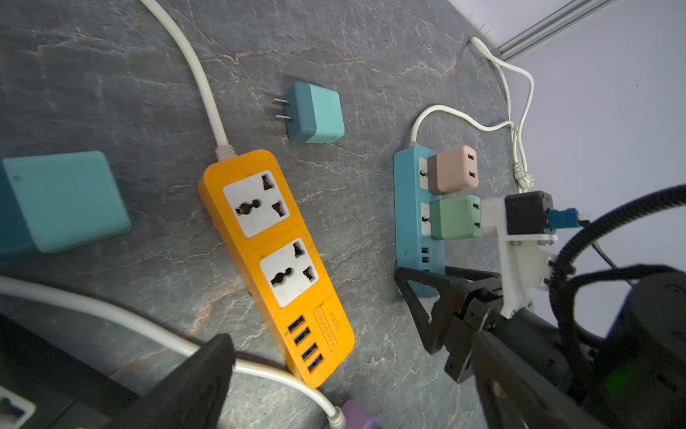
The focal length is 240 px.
Q1. In a 180-degree rotated copy of this photo, is the gripper to the right of the green plug?
A1. Yes.

Q2. From which side should air be blown at the green plug to move it away from the photo's middle, left or right?
A2. Left.

